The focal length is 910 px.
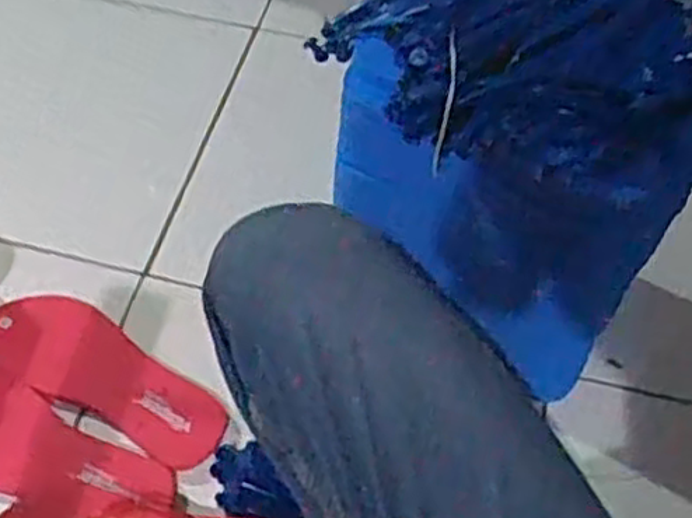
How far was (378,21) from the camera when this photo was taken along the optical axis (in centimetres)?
73.2

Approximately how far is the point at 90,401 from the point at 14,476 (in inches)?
3.52

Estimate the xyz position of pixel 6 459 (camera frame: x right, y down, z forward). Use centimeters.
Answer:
(-28.4, 16.8, 74.7)

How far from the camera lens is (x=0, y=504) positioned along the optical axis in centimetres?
72.8

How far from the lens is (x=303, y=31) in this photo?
3.661 ft

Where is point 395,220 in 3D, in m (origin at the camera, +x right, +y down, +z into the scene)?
(0.039, -0.032, 0.747)

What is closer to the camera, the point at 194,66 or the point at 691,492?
the point at 691,492

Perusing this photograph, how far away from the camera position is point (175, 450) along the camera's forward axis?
2.523 ft

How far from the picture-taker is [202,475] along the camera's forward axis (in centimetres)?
75.5

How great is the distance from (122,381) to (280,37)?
507 mm

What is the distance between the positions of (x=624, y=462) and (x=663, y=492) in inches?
1.53

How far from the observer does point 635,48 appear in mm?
691

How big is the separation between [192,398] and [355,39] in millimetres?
338

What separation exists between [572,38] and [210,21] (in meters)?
0.570

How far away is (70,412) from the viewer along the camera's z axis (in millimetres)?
782

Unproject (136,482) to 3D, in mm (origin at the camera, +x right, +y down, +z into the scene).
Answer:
(-173, 183, 742)

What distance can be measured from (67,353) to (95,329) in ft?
0.111

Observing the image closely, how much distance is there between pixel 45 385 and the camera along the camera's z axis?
2.592ft

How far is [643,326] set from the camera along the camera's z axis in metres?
0.885

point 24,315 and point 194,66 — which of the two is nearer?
point 24,315
